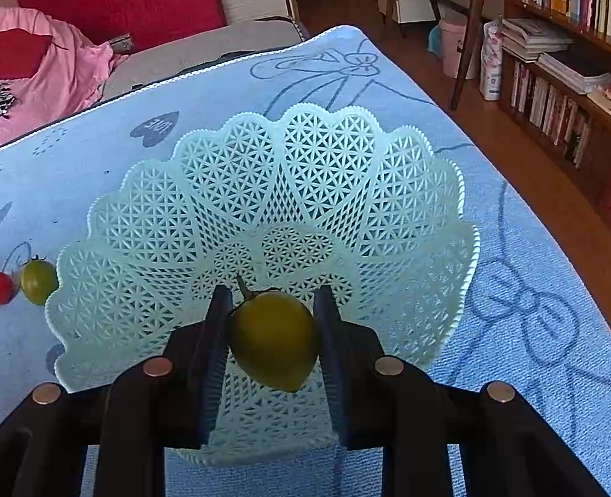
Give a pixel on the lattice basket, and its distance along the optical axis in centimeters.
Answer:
(166,231), 23.8 centimeters

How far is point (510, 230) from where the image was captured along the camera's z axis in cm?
21.6

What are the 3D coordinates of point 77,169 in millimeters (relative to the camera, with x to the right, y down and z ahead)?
(-258, -85, 358)

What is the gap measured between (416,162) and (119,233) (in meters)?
0.18

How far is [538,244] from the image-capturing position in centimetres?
20.5

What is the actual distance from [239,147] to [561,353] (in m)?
0.24

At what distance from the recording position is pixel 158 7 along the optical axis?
2.33 metres

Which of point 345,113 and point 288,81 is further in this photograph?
point 288,81

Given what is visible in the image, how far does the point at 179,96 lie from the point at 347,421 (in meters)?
0.47

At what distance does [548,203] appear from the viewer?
1.16m

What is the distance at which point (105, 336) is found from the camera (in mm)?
174

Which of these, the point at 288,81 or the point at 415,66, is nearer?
the point at 288,81

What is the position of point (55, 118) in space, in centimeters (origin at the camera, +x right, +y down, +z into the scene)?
(-102.4, -51.2, 120.4)

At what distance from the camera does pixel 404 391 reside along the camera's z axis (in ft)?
0.24

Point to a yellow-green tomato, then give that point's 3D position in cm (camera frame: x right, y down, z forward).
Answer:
(274, 341), at (-0.9, 2.7, 10.5)

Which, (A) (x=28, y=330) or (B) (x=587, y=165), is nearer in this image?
(A) (x=28, y=330)

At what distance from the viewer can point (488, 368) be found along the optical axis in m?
0.16

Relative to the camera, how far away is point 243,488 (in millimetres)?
142

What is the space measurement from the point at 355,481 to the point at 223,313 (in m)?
0.10
